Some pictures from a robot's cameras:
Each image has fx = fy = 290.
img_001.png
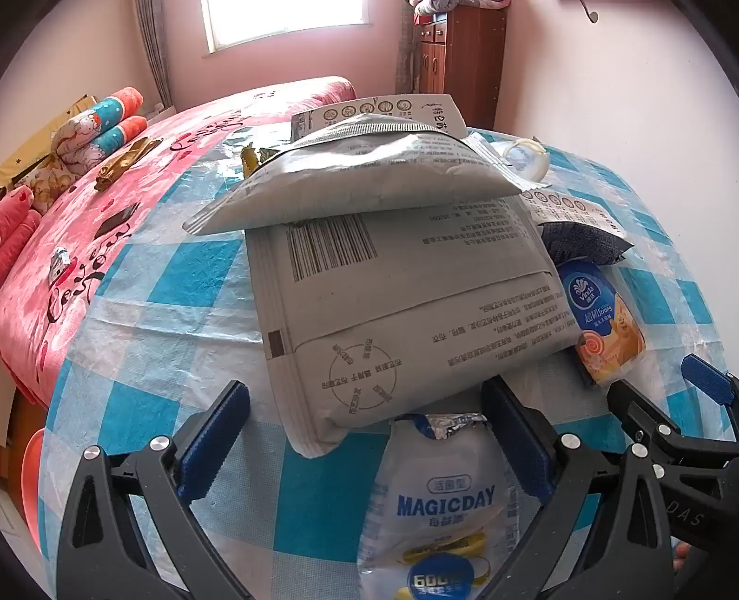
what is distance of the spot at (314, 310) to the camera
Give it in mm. The spot at (314, 310) lies at roughly 96 millimetres from the camera.
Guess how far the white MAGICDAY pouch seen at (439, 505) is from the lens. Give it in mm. The depth of the white MAGICDAY pouch seen at (439, 505) is 68 millimetres.
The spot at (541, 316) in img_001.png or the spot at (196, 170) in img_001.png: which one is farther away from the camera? Between the spot at (196, 170) in img_001.png and the spot at (541, 316) in img_001.png, the one that lies farther from the camera is the spot at (196, 170) in img_001.png.
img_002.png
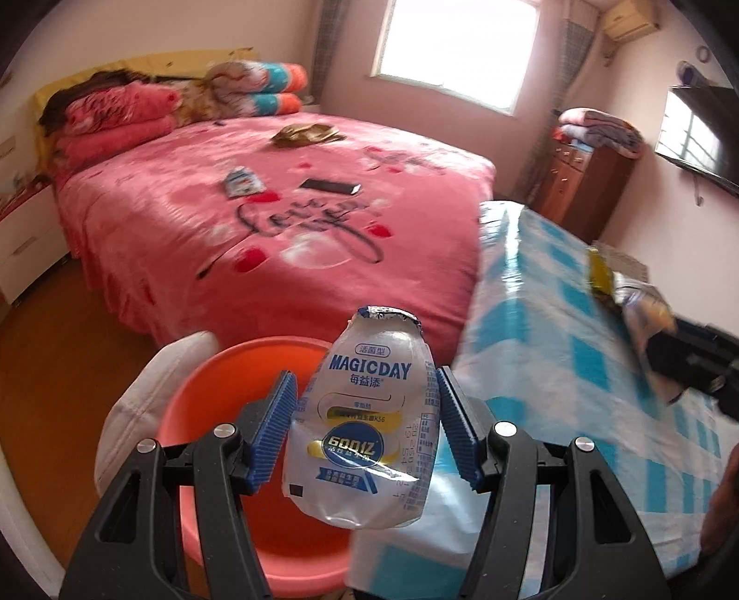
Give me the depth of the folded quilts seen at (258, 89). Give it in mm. In this image, the depth of the folded quilts seen at (258, 89) is roughly 1356 millimetres.
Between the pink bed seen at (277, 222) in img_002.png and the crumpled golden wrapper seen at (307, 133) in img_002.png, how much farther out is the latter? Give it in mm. Along the optical axis, the crumpled golden wrapper seen at (307, 133) in img_002.png is offset behind the pink bed seen at (277, 222) in img_002.png by 481 millimetres.
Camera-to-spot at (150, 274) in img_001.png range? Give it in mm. The range from the camera to the spot at (150, 274) in img_001.png is 157 millimetres.
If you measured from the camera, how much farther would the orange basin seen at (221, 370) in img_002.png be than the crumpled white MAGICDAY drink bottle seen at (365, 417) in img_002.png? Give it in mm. The front-to-back separation from the crumpled white MAGICDAY drink bottle seen at (365, 417) in img_002.png back to the orange basin seen at (221, 370) in img_002.png is 126 millimetres.
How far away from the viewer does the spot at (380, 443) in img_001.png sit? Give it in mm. The distance from the camera to the spot at (380, 443) in img_001.png is 102 millimetres.
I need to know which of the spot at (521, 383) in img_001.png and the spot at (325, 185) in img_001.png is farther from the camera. Between the spot at (521, 383) in img_001.png and the spot at (325, 185) in img_001.png, the object deeper in the scene is the spot at (521, 383) in img_001.png.
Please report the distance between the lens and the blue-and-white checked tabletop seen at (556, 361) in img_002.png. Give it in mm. The estimated depth of the blue-and-white checked tabletop seen at (556, 361) in img_002.png from the camera is 198 millimetres.
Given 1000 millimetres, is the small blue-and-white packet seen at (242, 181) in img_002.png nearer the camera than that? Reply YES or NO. YES
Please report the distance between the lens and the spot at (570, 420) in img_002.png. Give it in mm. The z-distance from the camera to the spot at (570, 420) in img_002.png is 157 millimetres.
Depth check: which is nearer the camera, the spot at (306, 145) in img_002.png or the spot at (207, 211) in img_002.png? Looking at the spot at (306, 145) in img_002.png and the spot at (207, 211) in img_002.png, the camera sits closer to the spot at (207, 211) in img_002.png.
